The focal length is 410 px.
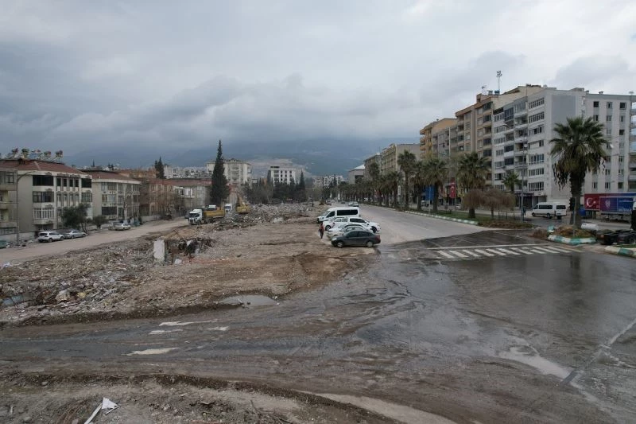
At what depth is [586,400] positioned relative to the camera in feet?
21.3

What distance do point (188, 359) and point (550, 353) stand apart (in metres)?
7.62

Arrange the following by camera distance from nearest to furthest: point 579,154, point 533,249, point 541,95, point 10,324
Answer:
point 10,324
point 533,249
point 579,154
point 541,95

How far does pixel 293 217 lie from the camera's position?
7725cm

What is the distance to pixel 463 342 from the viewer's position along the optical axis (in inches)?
371

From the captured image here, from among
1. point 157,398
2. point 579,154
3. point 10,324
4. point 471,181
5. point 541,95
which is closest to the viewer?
point 157,398

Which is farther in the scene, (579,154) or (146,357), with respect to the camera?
(579,154)

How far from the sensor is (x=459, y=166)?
58094 millimetres

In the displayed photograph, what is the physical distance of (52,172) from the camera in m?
60.7

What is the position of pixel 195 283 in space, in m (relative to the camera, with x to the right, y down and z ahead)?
(-5.27, 3.07, 17.50)

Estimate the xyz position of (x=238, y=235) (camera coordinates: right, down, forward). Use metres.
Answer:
(-8.73, 2.52, 44.56)

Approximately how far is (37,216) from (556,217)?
7518cm

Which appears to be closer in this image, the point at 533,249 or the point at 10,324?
the point at 10,324

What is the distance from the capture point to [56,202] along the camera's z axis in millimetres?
60969

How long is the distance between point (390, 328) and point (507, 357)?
9.87 feet

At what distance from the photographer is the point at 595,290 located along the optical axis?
14.5 m

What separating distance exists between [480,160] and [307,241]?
107 feet

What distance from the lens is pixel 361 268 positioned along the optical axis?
20.7 m

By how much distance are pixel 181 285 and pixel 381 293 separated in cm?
840

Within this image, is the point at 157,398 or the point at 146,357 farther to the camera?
the point at 146,357

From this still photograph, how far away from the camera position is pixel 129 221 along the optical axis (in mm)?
78188

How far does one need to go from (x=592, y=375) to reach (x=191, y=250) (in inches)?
1094

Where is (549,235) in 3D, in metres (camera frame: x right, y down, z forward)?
(18.53, 1.91, 32.62)
